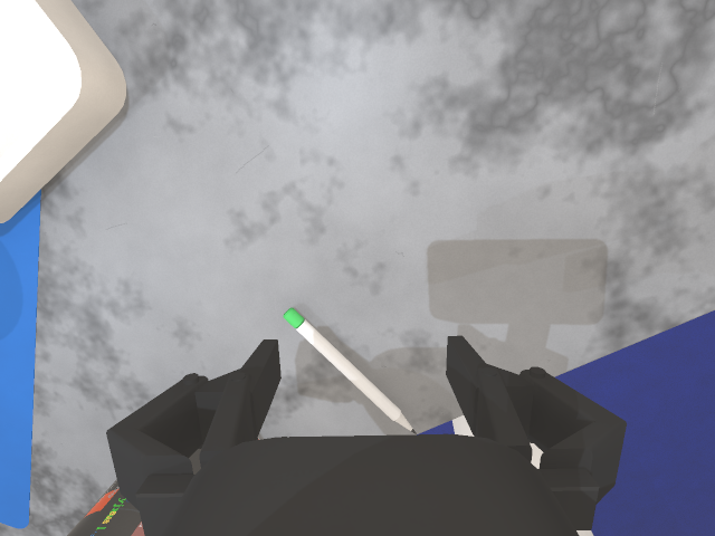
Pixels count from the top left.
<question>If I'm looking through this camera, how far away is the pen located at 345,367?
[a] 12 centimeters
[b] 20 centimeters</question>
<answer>[b] 20 centimeters</answer>
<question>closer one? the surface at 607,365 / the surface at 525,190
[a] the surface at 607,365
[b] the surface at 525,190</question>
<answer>[b] the surface at 525,190</answer>
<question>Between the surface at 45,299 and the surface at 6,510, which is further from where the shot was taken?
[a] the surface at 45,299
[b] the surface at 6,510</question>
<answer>[b] the surface at 6,510</answer>
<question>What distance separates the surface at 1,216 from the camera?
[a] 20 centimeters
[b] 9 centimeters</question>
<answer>[a] 20 centimeters</answer>
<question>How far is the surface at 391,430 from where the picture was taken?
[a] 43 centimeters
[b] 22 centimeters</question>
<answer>[b] 22 centimeters</answer>
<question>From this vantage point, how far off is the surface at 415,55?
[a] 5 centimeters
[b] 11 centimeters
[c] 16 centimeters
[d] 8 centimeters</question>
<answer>[c] 16 centimeters</answer>
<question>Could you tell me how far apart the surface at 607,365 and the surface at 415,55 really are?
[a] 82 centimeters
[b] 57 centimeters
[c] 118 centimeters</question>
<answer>[c] 118 centimeters</answer>
